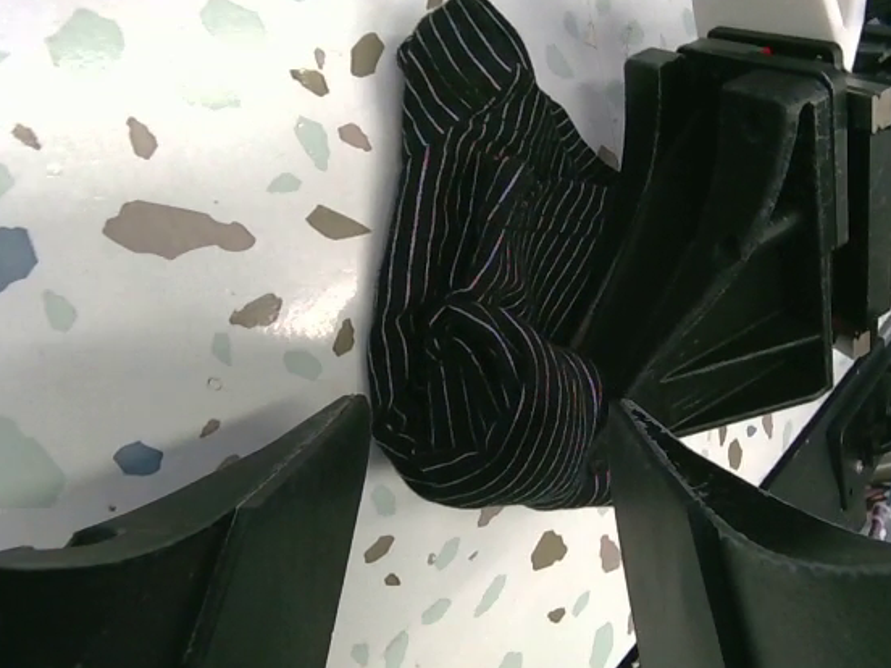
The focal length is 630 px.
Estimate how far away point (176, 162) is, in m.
0.14
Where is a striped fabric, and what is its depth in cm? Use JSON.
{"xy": [488, 410], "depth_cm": 16.7}
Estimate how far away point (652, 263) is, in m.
0.20
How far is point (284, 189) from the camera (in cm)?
15.9
